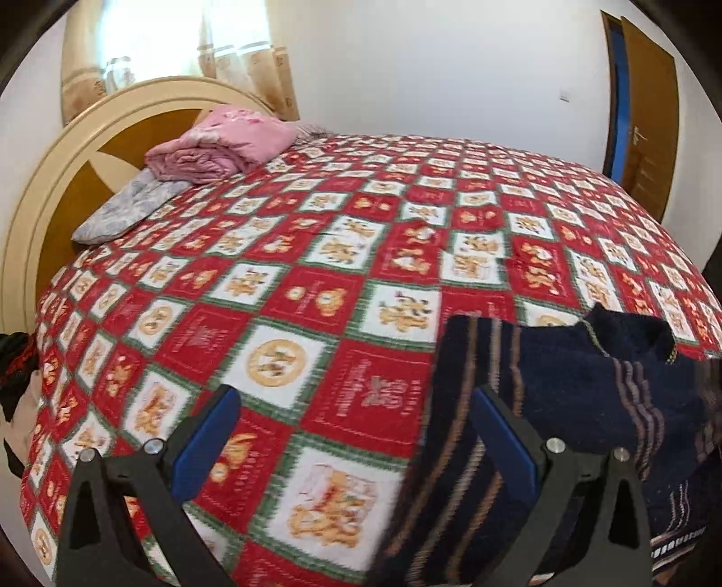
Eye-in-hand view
proximity winner the spot at pixel (268,318) vs the navy striped sweater at pixel (564,398):
The navy striped sweater at pixel (564,398)
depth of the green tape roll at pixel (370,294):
Green tape roll not visible
checked bedspread in frame:
Yes
